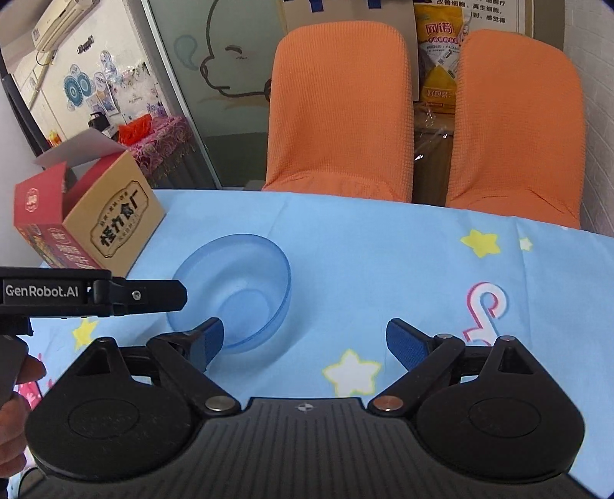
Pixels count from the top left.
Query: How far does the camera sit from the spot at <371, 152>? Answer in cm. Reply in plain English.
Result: The estimated depth of the spot at <371, 152> from the camera is 62.6 centimeters.
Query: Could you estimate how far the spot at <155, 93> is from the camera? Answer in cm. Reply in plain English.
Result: The distance from the camera to the spot at <155, 93> is 129.4 centimeters.
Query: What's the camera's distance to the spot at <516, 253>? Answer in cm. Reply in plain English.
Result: From the viewpoint of this photo, the spot at <516, 253> is 20.6 centimeters away.
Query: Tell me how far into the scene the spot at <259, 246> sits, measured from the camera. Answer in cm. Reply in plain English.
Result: Measured from the camera, the spot at <259, 246> is 22.7 centimeters away.
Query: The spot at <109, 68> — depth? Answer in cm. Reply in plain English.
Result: Measured from the camera, the spot at <109, 68> is 119.6 centimeters away.
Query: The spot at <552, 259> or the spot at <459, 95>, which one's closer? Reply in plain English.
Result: Out of the spot at <459, 95> and the spot at <552, 259>, closest to the camera is the spot at <552, 259>.
